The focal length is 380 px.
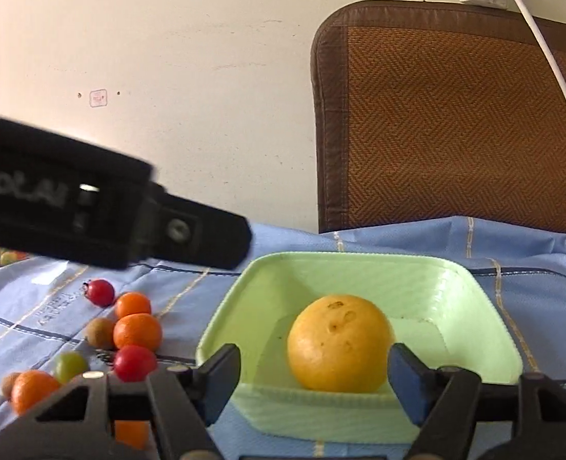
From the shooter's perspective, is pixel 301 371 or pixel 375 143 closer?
pixel 301 371

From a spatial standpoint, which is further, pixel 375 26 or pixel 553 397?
pixel 375 26

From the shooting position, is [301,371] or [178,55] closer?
[301,371]

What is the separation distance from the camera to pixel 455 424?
62 millimetres

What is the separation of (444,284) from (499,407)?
0.221 metres

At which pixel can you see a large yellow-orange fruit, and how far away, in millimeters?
(340, 342), 189 millimeters

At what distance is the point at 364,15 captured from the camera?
0.352 meters

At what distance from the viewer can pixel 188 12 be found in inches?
16.46

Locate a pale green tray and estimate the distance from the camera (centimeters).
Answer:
[485, 312], 21.7 centimeters

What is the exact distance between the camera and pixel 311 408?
16.1 centimetres

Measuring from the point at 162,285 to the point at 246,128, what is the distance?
209mm

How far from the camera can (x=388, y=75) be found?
1.213 feet

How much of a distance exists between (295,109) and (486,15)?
24.6 centimetres

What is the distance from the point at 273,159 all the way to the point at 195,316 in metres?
0.220

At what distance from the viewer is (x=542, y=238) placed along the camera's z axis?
37.2cm

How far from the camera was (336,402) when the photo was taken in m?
0.151

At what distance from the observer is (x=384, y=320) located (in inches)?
7.89

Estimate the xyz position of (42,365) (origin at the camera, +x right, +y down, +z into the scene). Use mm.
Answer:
(-195, 103, 247)

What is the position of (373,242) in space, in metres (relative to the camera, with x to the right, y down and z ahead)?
(0.099, 0.013, 0.413)
